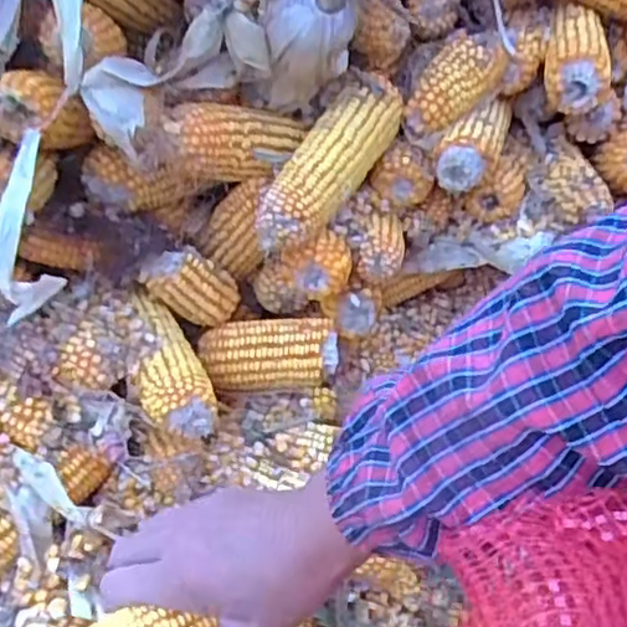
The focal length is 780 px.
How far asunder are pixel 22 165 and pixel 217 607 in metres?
0.256

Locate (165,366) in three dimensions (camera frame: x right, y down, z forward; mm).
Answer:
(-96, 36, 516)

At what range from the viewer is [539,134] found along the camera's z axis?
65.5 cm

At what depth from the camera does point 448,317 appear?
2.265ft

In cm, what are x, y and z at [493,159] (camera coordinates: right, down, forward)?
(13.4, -11.4, 57.9)

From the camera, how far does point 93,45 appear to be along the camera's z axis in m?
0.467

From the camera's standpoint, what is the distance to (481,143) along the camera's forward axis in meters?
0.572

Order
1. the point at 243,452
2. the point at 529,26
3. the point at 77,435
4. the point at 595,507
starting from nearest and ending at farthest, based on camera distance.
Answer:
the point at 595,507
the point at 77,435
the point at 243,452
the point at 529,26

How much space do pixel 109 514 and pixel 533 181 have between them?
414 millimetres

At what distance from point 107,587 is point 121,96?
0.911 feet

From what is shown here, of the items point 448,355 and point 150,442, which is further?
point 150,442

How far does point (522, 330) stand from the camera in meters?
0.304

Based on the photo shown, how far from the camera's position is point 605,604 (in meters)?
0.216

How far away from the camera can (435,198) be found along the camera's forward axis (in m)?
0.629

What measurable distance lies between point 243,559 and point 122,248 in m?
0.246

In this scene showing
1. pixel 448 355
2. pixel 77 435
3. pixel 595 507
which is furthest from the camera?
pixel 77 435

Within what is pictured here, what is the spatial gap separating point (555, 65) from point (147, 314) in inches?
13.58

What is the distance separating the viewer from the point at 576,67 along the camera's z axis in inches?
22.08

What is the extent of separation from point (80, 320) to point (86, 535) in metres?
0.141

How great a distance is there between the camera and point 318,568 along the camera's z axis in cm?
37.6

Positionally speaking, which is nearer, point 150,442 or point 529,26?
point 150,442

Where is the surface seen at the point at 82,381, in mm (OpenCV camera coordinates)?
(-146, 44, 502)

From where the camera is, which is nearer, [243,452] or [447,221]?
[243,452]
